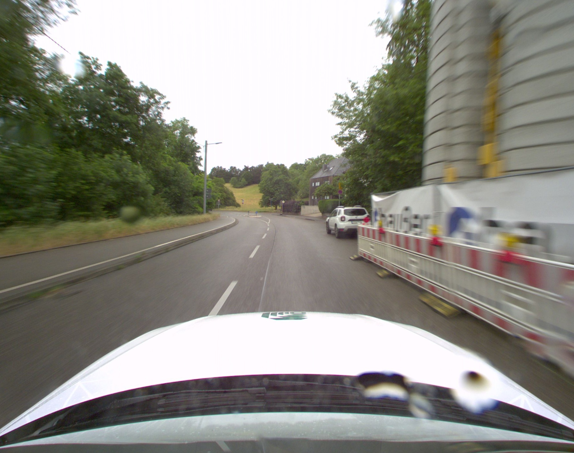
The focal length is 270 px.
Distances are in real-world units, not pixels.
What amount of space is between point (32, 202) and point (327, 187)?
31.7 meters

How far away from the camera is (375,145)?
43.2ft

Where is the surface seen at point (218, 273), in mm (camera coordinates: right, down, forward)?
(-1694, 1124, 6701)

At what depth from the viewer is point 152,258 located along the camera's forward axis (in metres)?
8.82

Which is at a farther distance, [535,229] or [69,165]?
[69,165]

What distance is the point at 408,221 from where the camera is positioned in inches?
215

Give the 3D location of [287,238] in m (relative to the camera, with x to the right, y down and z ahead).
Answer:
(-0.02, 0.58, 14.45)

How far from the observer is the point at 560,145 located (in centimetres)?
326

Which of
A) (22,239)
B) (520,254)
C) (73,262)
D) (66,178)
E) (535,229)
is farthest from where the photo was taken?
(66,178)

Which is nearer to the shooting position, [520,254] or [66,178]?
[520,254]

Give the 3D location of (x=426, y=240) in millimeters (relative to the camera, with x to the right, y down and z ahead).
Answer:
(2323, 217, 4623)

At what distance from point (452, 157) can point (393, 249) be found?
2.22m

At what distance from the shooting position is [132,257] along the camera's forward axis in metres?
8.31

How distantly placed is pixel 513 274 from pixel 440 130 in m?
2.77

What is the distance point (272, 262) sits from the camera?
25.9 ft

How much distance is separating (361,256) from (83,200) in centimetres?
1413

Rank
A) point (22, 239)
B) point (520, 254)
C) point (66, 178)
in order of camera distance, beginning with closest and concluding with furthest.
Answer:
point (520, 254) → point (22, 239) → point (66, 178)

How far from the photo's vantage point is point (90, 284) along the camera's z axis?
5688 mm

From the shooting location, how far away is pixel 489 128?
4.29 m

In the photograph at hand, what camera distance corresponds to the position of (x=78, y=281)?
5.84 meters

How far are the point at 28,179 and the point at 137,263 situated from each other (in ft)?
17.8

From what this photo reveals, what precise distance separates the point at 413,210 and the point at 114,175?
17835mm

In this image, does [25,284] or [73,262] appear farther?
[73,262]
